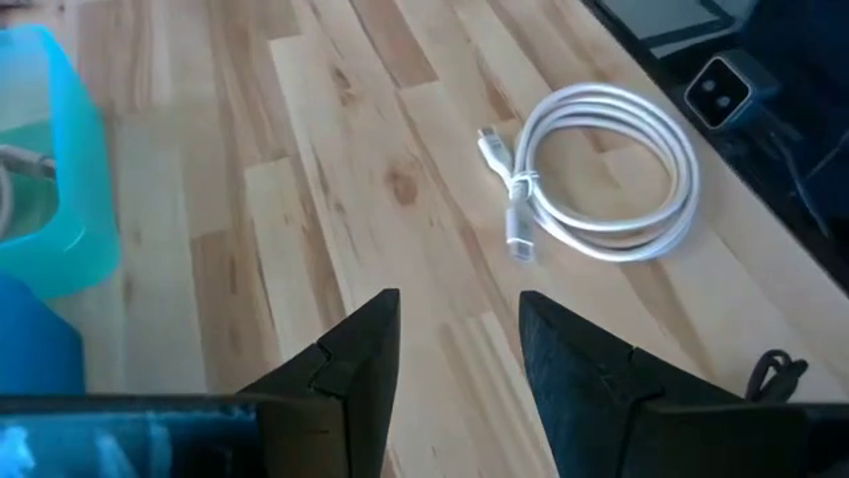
Which way, and how far, should the hand shift sideways to be centered on the teal bin near <60, 239>? (Unit: inches)
8.3 inches left
How far to go forward till I'm level with the teal bin near <60, 239>? (Unit: inches)
about 4.8 inches
